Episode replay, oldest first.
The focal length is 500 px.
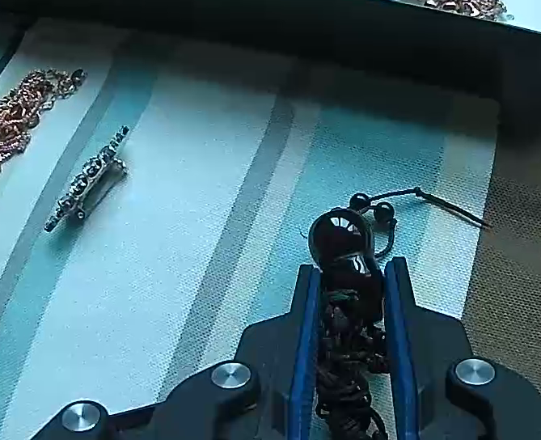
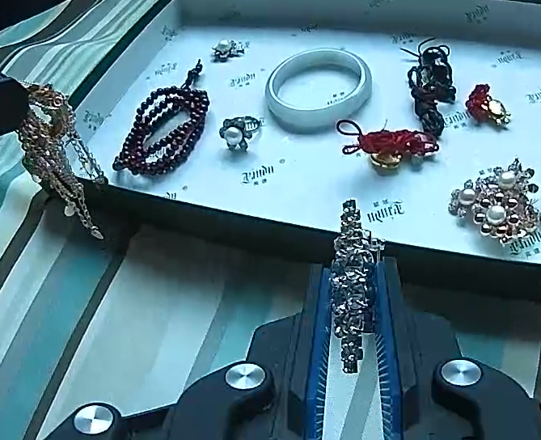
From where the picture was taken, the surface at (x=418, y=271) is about 8.2 inches away.
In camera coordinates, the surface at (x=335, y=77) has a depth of 12.5 inches.
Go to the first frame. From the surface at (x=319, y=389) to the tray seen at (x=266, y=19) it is 4.8 inches.
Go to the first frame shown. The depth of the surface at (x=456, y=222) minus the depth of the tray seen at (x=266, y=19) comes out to -0.9 inches.
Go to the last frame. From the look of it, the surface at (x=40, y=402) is 9.1 inches from the camera.
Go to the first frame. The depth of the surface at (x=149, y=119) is 6.9 inches.
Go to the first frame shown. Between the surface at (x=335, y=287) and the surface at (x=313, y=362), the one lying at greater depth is the surface at (x=335, y=287).
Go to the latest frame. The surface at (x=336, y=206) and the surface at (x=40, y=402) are 7.6 inches apart.
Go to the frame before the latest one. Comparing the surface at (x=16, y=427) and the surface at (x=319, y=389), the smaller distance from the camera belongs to the surface at (x=319, y=389).
